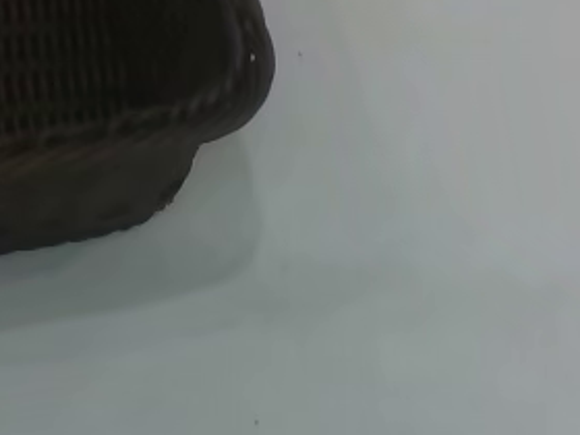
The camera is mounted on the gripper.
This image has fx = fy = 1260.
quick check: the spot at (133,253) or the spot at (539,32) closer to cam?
The spot at (133,253).
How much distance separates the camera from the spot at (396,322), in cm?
50.0cm.
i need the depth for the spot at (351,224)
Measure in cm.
52.3cm.
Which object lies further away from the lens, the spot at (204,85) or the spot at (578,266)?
The spot at (578,266).
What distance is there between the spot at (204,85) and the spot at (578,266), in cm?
20.0cm.
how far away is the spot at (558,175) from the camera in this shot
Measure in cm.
55.4cm.
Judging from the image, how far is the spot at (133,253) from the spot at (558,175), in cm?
18.6cm.
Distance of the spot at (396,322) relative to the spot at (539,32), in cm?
17.5cm.
